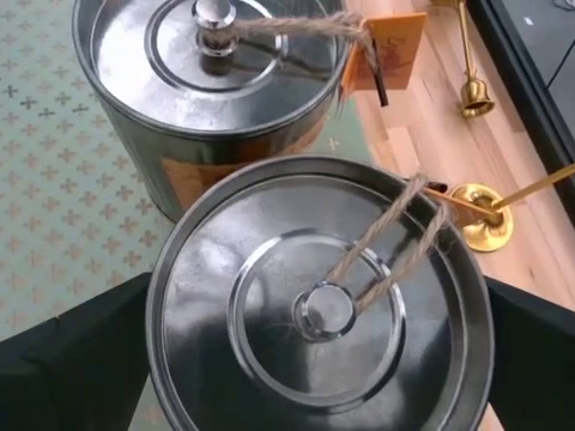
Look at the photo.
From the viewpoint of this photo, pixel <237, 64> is eleven centimetres away.
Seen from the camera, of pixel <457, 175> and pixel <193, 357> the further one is pixel <457, 175>.
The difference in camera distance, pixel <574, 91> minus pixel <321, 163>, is one hundred fifty-four centimetres.
